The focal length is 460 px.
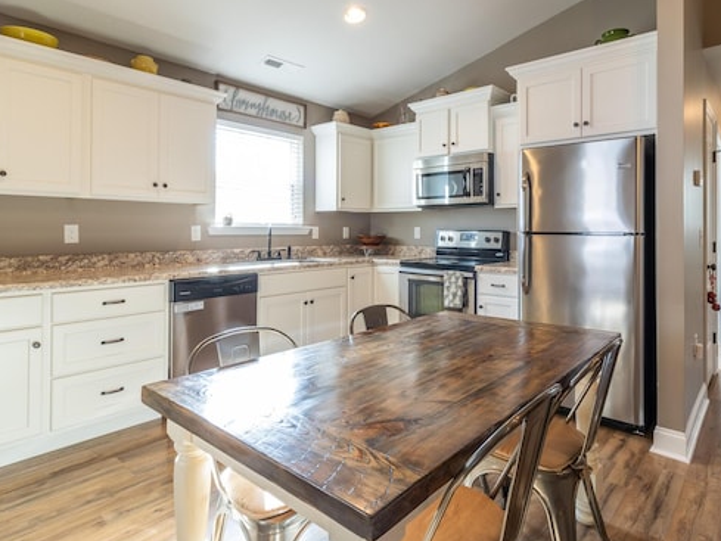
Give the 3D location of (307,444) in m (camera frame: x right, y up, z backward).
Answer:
(-0.10, -0.34, -0.92)

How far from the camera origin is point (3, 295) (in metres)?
2.28

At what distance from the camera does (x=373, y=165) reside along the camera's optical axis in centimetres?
456

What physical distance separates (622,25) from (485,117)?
3.89 ft

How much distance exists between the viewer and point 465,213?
4198 millimetres

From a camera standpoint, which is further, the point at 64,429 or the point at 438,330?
the point at 64,429

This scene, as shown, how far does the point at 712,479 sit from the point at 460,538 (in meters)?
1.83

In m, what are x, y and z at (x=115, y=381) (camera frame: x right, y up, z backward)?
(-1.36, -0.62, -2.69)

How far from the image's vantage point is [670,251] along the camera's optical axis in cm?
232

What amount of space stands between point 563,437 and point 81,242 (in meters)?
3.00

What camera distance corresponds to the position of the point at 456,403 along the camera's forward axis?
111cm

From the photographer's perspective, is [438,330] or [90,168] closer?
[438,330]

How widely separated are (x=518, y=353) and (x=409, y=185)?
2.99 meters

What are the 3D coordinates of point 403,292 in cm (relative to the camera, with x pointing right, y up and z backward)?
(37, -18, -386)

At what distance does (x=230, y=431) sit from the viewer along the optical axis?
99cm

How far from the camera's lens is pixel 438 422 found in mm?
1004

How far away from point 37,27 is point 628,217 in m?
3.65

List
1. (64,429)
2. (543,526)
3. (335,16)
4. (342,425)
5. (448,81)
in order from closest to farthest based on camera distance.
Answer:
(342,425) → (543,526) → (64,429) → (335,16) → (448,81)

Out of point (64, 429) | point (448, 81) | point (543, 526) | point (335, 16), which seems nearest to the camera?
point (543, 526)

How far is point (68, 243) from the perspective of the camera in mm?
3016

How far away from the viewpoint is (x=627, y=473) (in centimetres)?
220

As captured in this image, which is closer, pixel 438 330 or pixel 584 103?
pixel 438 330

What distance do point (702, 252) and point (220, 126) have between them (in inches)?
142
